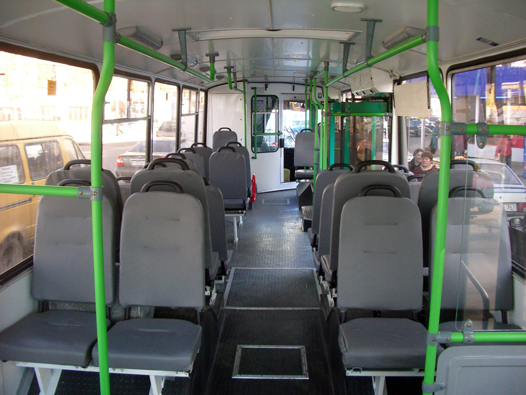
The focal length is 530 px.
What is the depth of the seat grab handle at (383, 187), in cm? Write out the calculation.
Edge pixels: (360, 190), (400, 191)
Physical size ≈ 19.5 cm
Size in pixels = √((400 - 360)² + (191 - 190)²) = 40 px
Depth = focal length × physical size / size in pixels = 530 × 19.5 / 40 = 258.4 cm
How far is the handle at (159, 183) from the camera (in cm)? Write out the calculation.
Edge pixels: (140, 190), (183, 190)
Physical size ≈ 20.5 cm
Size in pixels = 183 - 140 = 43 px
Depth = focal length × physical size / size in pixels = 530 × 20.5 / 43 = 252.7 cm
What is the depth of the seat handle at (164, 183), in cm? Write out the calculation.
Edge pixels: (140, 190), (183, 190)
Physical size ≈ 20.5 cm
Size in pixels = 183 - 140 = 43 px
Depth = focal length × physical size / size in pixels = 530 × 20.5 / 43 = 252.7 cm
